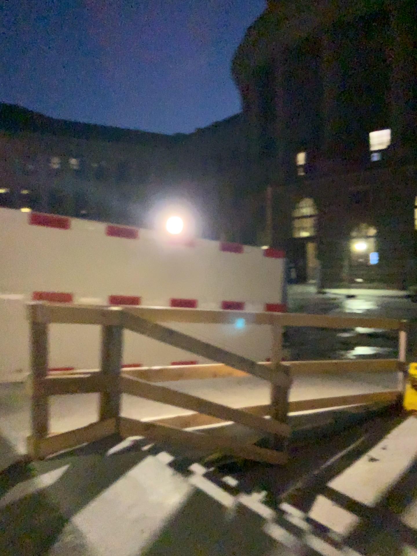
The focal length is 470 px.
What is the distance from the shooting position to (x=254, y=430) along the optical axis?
469cm

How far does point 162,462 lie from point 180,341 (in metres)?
1.09

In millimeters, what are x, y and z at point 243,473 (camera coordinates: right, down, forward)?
(328, 1852, 4293)

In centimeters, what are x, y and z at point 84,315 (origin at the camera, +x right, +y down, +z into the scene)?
(-92, 32, 350)

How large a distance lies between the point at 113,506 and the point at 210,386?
2013mm

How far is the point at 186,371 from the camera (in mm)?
4297

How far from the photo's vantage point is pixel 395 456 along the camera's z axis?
4801mm

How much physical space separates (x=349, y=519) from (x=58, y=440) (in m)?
2.37

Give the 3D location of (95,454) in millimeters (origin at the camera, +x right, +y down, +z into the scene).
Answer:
(-778, 1264, 3246)

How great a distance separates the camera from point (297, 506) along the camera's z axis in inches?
153

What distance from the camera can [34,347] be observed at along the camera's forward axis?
3.24m

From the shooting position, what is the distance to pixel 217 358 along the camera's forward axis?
426 cm

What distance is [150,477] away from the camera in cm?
286

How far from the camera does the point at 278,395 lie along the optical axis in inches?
189

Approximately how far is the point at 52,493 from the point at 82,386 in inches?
34.5

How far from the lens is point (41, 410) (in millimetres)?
3297
